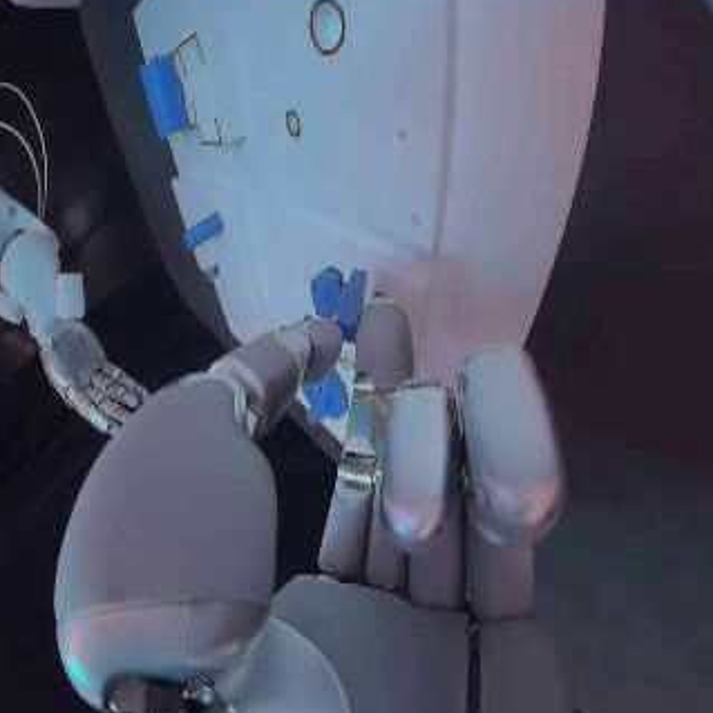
Question: Between the spot at 562,575 and the spot at 264,287, how far is it? (in cm) A rough figure will do. Number only.
Answer: 32

Question: Is the spot at 515,159 more in the foreground than the spot at 264,287?
Answer: Yes.

Question: The spot at 358,208 to the spot at 166,347, how far? (in cm) A rough figure will do. Number only.
Answer: 103

